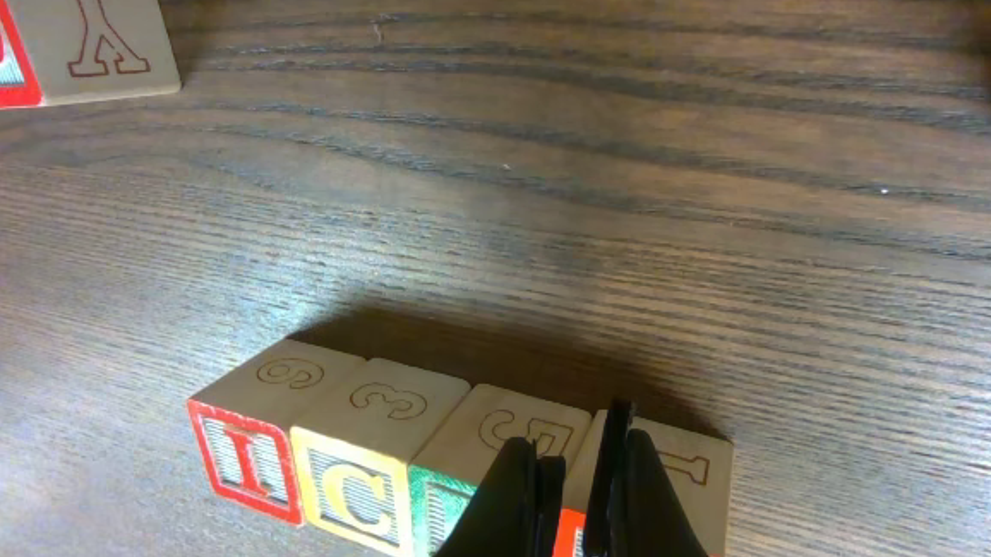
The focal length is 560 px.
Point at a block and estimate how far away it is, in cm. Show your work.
Position in the image: (246, 408)
Opposite edges: (231, 499), (291, 342)
Size in the image = √((291 - 231)² + (499 - 342)²) = 168 px
True size ≈ 4.1 cm
Distance from the camera = focal length · true size / size in the image = 560 · 4.1 / 168 = 13.7 cm
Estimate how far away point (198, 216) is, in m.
0.149
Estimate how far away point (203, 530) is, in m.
0.216
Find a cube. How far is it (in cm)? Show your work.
Position in the image: (360, 436)
Opposite edges: (338, 534), (395, 363)
Size in the image = √((395 - 338)² + (534 - 363)²) = 180 px
True size ≈ 4.0 cm
Distance from the camera = focal length · true size / size in the image = 560 · 4.0 / 180 = 12.4 cm
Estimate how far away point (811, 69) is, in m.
0.087
